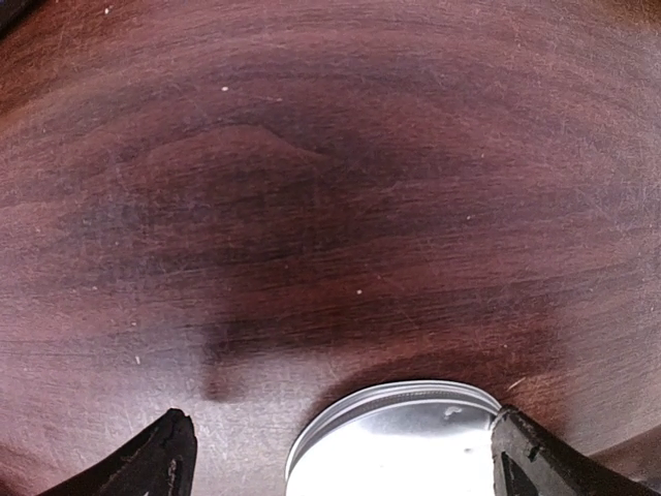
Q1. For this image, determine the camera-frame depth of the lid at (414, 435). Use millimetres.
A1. 91 mm

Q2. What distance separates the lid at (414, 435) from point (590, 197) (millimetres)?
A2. 97 mm

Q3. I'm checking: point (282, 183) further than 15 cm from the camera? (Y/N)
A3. N

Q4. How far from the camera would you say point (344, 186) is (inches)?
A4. 3.8 in

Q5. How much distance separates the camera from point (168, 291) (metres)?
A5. 0.099 m

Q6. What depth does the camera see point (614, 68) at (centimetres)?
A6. 9.2 cm

